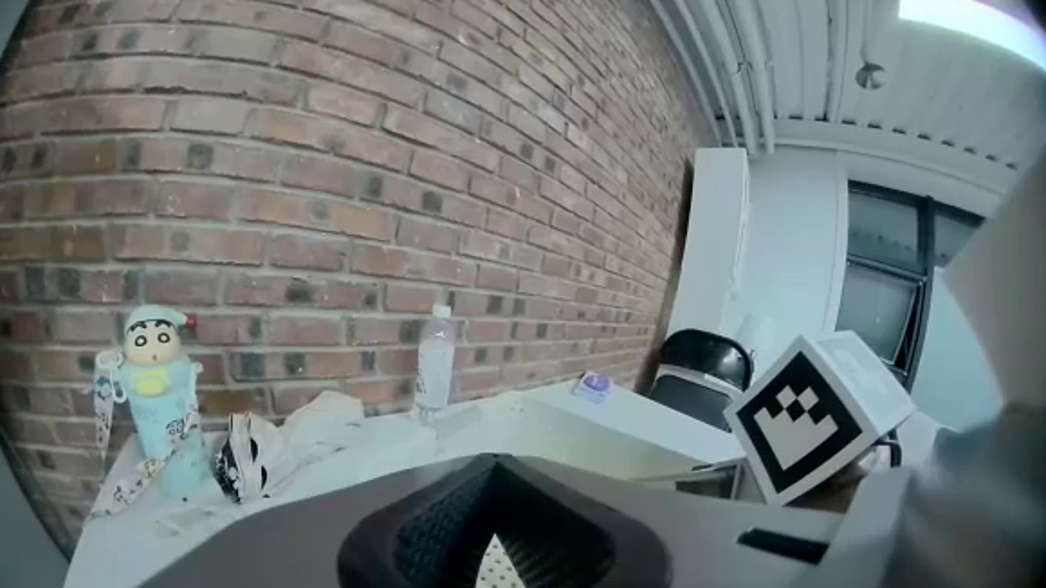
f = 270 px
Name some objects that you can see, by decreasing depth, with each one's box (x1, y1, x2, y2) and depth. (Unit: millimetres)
1. black chair: [647, 328, 752, 431]; 1108 mm
2. purple small box: [572, 372, 611, 404]; 778 mm
3. clear plastic bottle: [415, 305, 456, 426]; 460 mm

